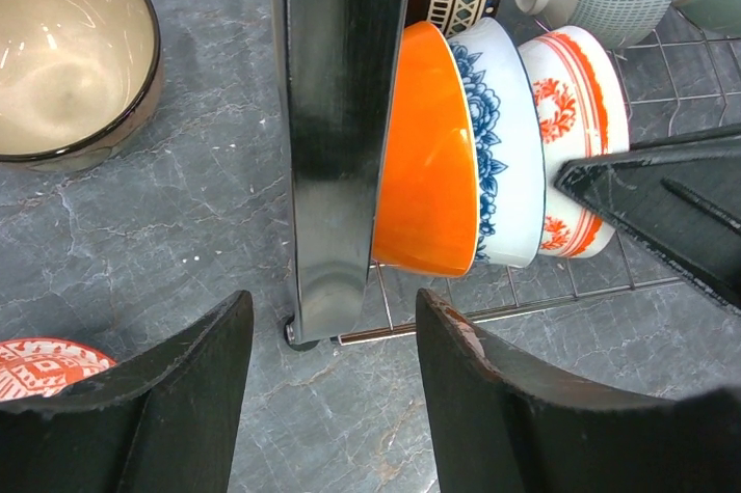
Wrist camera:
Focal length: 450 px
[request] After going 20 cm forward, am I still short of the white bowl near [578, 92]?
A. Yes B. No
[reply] B. No
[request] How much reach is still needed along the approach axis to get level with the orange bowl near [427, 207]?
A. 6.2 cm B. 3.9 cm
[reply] B. 3.9 cm
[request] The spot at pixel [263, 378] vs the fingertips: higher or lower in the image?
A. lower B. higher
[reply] A. lower
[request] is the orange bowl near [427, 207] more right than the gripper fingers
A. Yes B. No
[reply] A. Yes
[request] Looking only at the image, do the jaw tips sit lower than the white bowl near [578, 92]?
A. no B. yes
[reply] B. yes
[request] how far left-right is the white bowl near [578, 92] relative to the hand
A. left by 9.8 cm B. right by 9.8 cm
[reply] B. right by 9.8 cm
